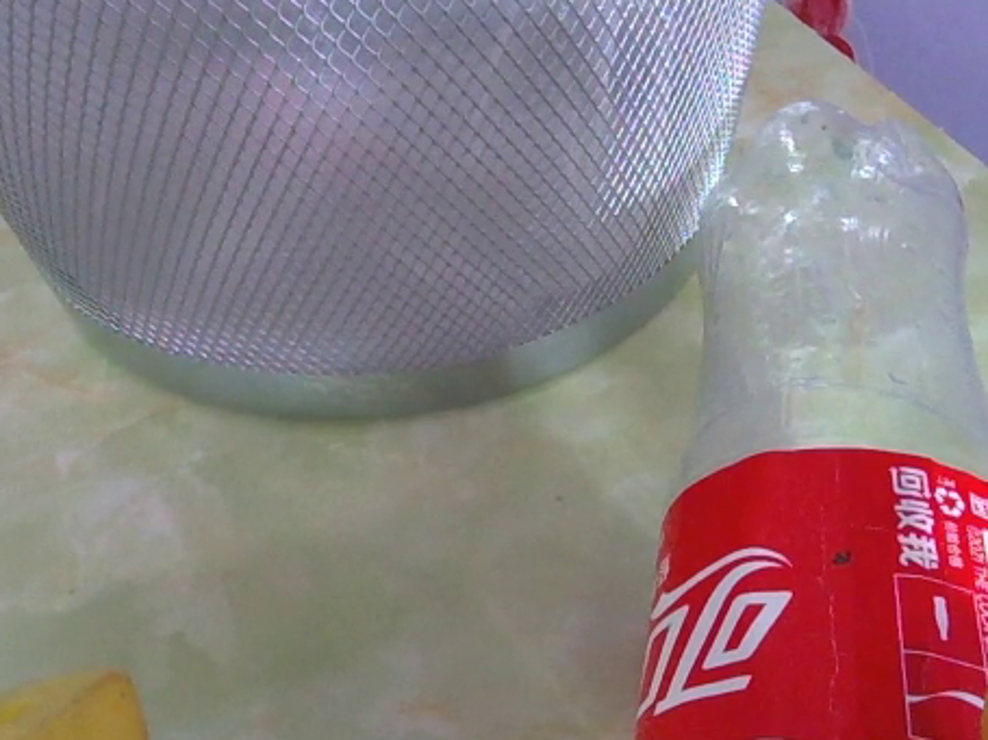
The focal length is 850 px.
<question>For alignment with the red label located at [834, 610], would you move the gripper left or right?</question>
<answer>right</answer>
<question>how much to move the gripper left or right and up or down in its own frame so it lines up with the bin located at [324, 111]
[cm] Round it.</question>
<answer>left 4 cm and up 5 cm</answer>
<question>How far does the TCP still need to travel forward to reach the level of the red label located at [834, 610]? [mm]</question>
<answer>around 18 mm</answer>
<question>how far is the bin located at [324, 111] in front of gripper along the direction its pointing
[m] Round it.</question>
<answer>around 0.08 m</answer>
